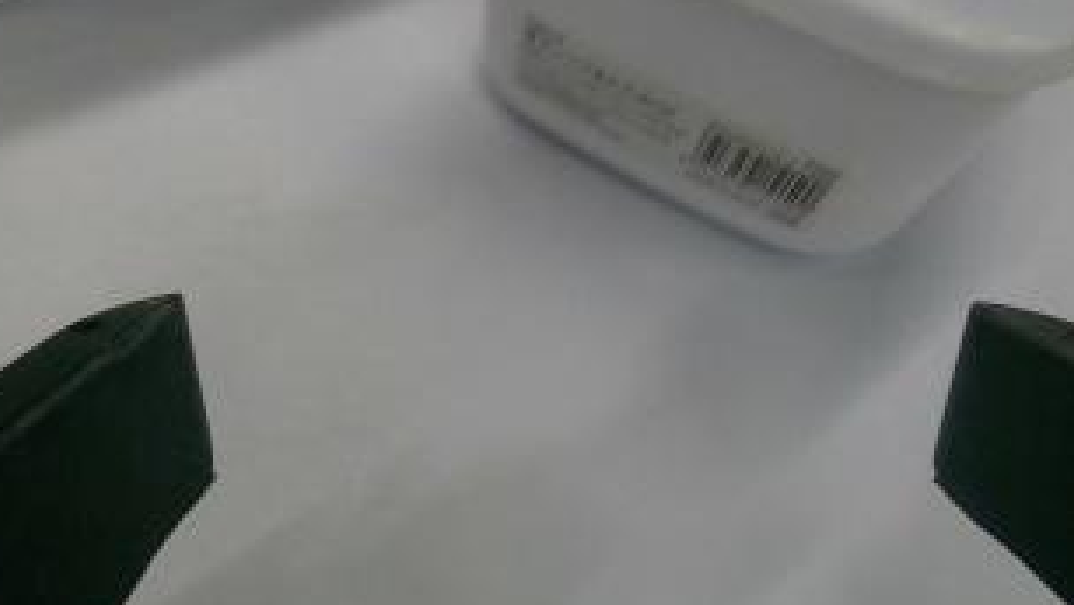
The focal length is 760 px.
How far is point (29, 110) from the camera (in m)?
0.162
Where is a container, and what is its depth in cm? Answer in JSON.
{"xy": [809, 68], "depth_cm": 13.1}
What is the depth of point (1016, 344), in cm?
8.1
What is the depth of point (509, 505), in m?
0.134
